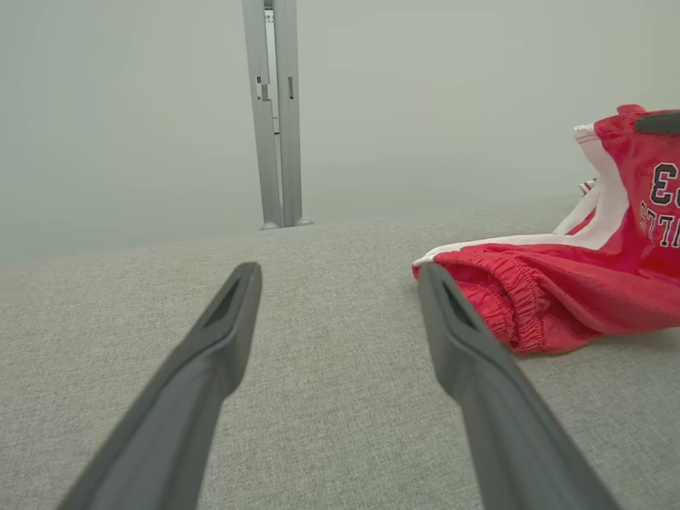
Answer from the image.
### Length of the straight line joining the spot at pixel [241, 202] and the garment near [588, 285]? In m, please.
0.60 m

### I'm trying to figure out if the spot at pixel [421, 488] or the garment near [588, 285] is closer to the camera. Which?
the spot at pixel [421, 488]

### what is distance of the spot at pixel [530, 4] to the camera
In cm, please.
72 cm

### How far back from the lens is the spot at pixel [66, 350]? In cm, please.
27 cm

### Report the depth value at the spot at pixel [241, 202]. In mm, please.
739 mm

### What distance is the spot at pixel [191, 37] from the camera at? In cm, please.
59 cm

